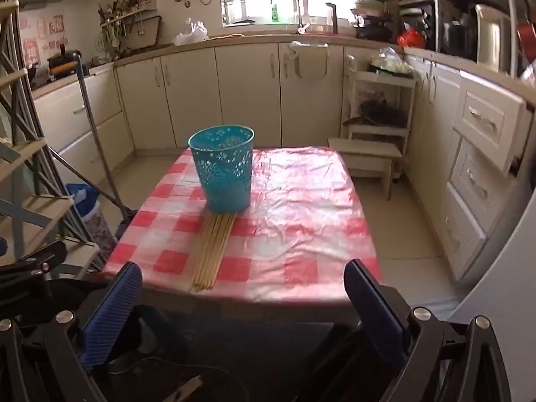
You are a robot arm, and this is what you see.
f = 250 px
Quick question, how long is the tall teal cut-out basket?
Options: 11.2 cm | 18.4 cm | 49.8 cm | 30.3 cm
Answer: 18.4 cm
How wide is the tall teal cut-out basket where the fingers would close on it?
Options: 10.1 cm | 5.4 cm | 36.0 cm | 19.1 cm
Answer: 10.1 cm
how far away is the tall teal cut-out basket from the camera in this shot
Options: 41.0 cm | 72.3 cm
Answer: 41.0 cm
